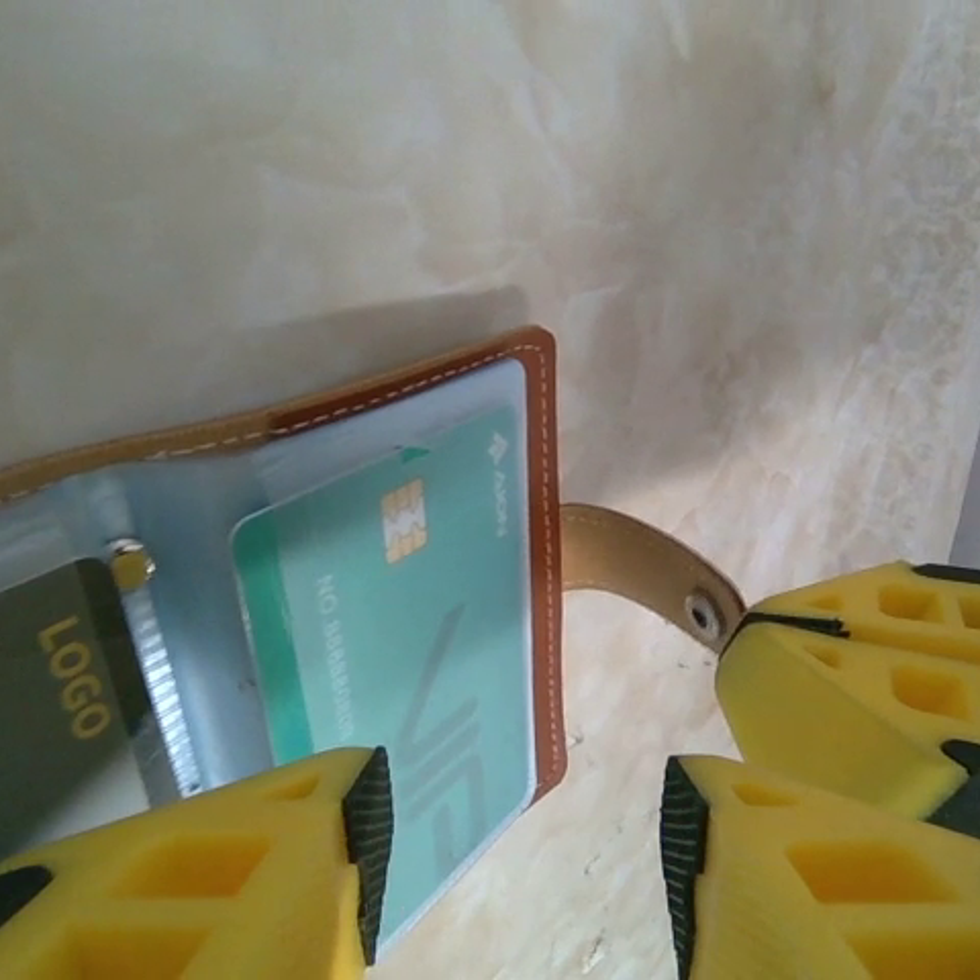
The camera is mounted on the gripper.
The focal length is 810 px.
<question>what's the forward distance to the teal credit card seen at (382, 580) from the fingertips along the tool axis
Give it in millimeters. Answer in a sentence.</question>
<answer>Looking down the gripper's axis, the fingertips are behind the teal credit card seen at (382, 580) by 30 millimeters.</answer>
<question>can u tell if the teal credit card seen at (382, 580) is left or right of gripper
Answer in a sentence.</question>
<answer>Compared with the jaws, the teal credit card seen at (382, 580) is off to the left.</answer>
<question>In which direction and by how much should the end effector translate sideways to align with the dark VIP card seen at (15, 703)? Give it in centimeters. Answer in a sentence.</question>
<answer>The horizontal offset in the image from the tool tip to the dark VIP card seen at (15, 703) is 5.3 centimeters to the left.</answer>
